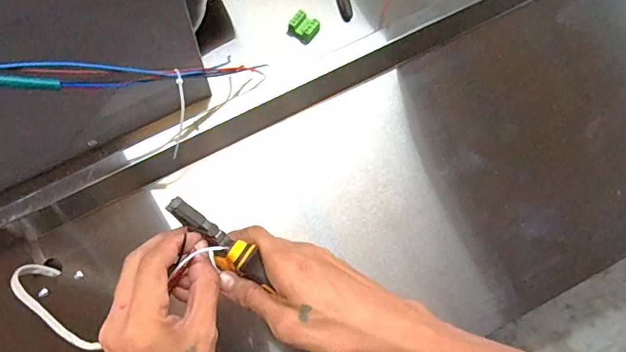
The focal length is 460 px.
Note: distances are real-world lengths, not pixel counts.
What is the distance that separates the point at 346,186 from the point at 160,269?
273 mm

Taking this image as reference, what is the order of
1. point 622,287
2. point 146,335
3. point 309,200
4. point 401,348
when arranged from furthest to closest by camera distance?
point 622,287
point 309,200
point 401,348
point 146,335

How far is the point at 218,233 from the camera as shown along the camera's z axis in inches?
13.23

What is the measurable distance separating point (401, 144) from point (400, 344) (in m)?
0.28

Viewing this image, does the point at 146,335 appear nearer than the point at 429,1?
Yes

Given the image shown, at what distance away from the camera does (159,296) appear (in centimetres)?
28.4

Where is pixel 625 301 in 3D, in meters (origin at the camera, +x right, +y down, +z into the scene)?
(0.898, 0.369, 1.403)

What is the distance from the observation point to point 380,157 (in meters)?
0.54

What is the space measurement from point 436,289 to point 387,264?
0.07 m

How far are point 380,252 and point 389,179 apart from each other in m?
0.08

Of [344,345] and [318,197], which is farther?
[318,197]

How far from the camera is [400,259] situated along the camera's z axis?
1.754 feet

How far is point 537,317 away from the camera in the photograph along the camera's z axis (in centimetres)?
135.3

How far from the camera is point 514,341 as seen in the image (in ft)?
4.33

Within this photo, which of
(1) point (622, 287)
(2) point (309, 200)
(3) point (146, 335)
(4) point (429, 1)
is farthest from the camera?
(1) point (622, 287)

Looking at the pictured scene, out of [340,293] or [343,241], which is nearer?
[340,293]

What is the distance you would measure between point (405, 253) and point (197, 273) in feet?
0.94

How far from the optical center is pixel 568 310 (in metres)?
1.36

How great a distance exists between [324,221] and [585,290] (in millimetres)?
1208

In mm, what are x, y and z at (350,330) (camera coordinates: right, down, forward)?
(25, 105, 308)

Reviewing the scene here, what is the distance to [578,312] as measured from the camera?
1.38 m

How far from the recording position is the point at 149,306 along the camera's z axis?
27.7 cm

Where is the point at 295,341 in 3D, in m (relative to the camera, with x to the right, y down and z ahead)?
(-0.013, 0.115, 0.312)
